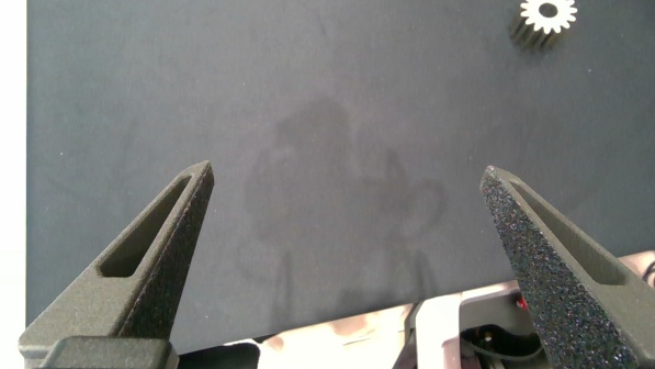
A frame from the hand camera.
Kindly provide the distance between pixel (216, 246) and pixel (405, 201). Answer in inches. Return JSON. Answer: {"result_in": 6.2}
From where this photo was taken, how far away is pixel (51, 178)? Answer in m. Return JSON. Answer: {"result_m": 0.312}
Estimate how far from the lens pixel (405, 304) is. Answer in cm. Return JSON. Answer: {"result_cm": 27.1}
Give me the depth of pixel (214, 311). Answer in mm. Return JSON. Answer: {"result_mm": 277}
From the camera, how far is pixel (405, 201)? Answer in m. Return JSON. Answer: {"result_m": 0.286}
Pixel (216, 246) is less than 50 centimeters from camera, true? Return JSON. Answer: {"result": true}
